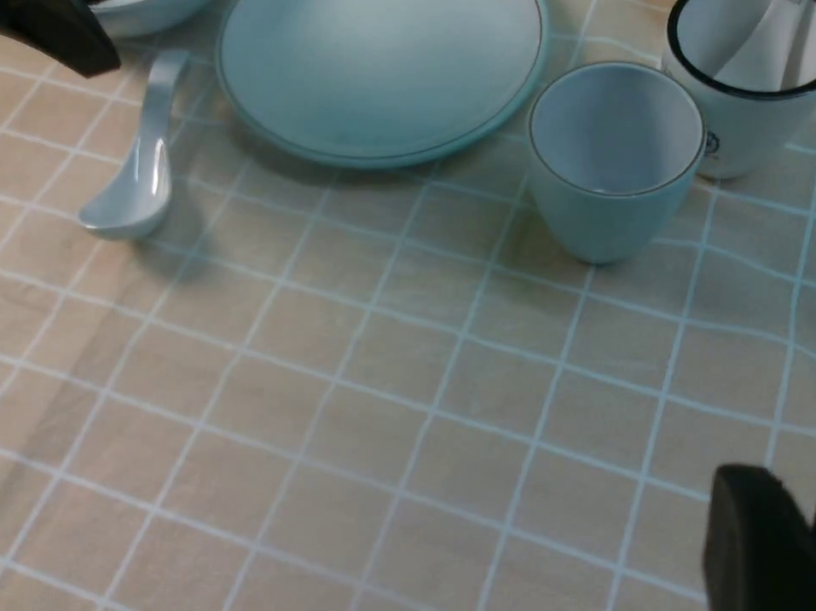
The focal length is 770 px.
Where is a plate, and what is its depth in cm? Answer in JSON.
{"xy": [372, 81], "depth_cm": 43.0}
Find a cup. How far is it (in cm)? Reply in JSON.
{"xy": [618, 139], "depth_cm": 35.6}
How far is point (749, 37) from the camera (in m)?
0.37
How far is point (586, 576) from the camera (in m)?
0.31
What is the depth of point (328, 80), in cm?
42.9
